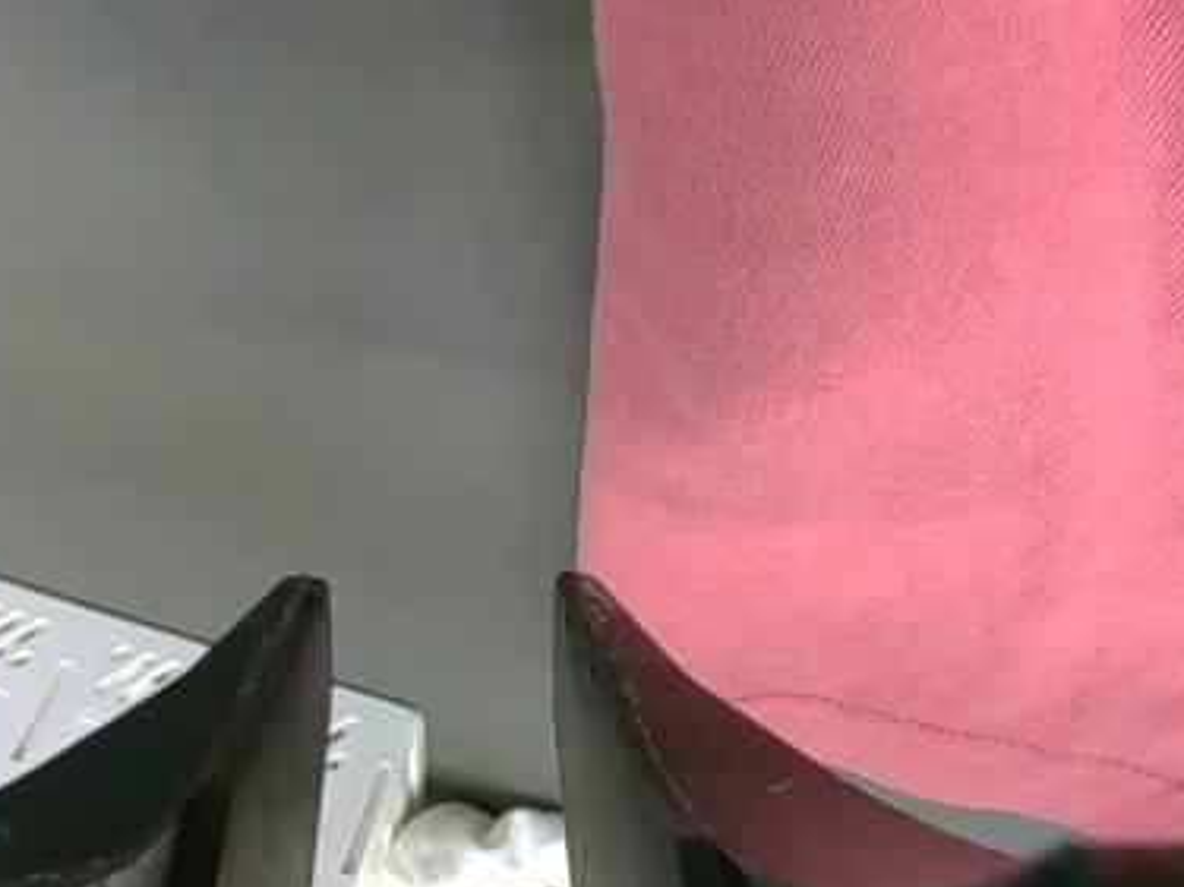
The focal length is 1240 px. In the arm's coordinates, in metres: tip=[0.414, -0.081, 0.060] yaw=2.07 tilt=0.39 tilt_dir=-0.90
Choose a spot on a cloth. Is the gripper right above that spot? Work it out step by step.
Cloth: pixel (1005, 468)
Spot straight below the gripper: (550, 360)
Error right in the image ≈ 0.059 m
Error up in the image ≈ 0.011 m (measured in the arm's xy plane; from this camera angle, the point appears below the landing spot)
Image right, in the arm's axes = (cos(yaw), sin(yaw)) = (cos(2.07), sin(2.07)) = (-0.479, 0.878)
Image up, in the arm's axes = (-sin(yaw), cos(yaw)) = (-0.878, -0.479)
Move = error right × image right + error up × image up = 0.059 × (-0.479, 0.878) + 0.011 × (-0.878, -0.479) = (-0.038, 0.047) m
Target = tip + move = (0.414, -0.081) + (-0.038, 0.047) = (0.376, -0.034) m
Distance to move = √((-0.038)² + 0.047²) = 0.060 m
Lined up (within 0.02 m)? 0.060 ≥ 0.02, so no
